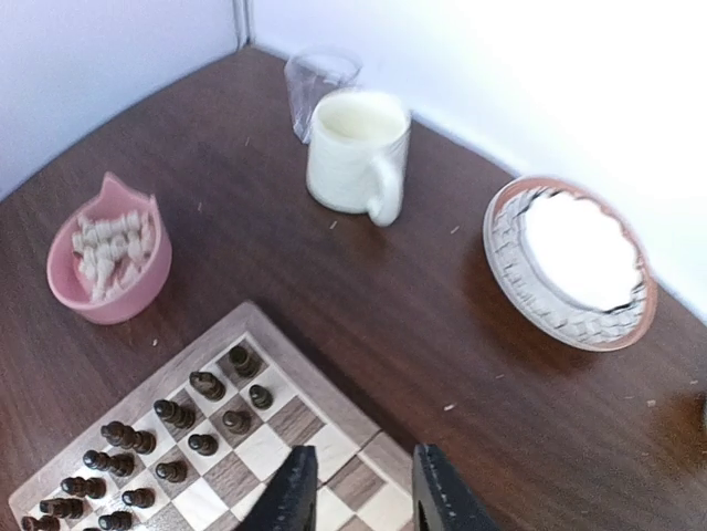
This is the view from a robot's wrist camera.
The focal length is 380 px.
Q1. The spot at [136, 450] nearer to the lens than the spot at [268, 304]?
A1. Yes.

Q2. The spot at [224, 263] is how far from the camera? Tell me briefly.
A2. Roughly 33.5 cm.

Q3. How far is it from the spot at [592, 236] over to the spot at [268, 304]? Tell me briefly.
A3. Around 33.4 cm, point to point.

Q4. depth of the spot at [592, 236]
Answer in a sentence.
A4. It's 34.6 cm away.

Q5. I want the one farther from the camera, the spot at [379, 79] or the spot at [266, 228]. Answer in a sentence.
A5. I think the spot at [379, 79].

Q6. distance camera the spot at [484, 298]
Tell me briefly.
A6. About 33.7 cm from the camera.

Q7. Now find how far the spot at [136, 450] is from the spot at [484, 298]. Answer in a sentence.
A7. I get 31.7 cm.

